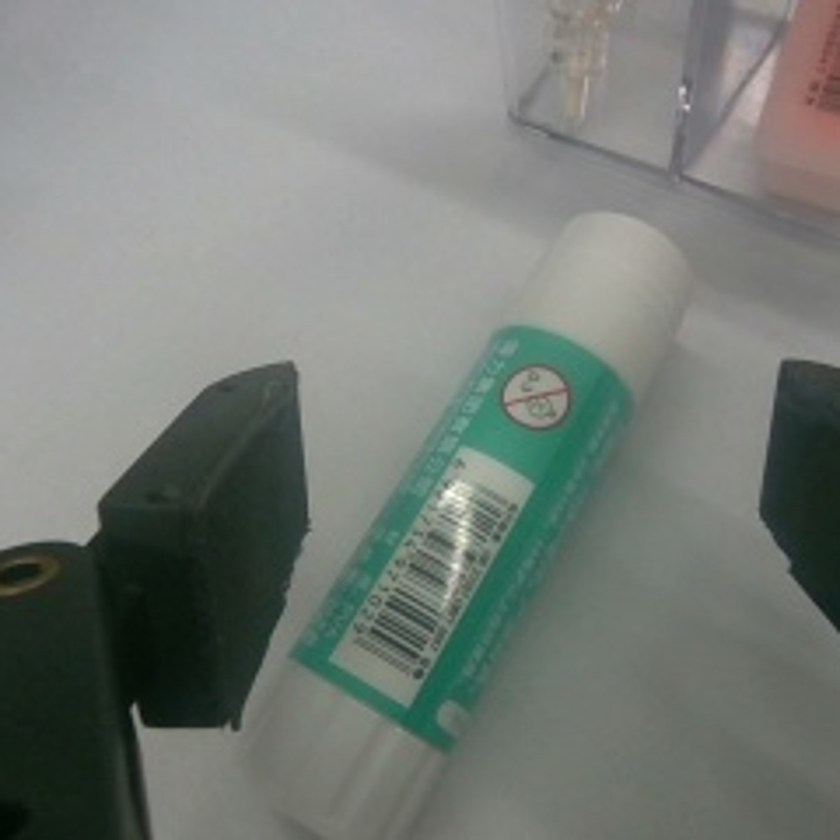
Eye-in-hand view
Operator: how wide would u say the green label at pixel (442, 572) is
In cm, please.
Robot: Approx. 2 centimeters.
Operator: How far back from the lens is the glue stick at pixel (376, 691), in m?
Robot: Approx. 0.09 meters.
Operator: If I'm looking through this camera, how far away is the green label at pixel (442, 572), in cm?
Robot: Approx. 10 centimeters.
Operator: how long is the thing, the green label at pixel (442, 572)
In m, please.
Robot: Approx. 0.06 meters.
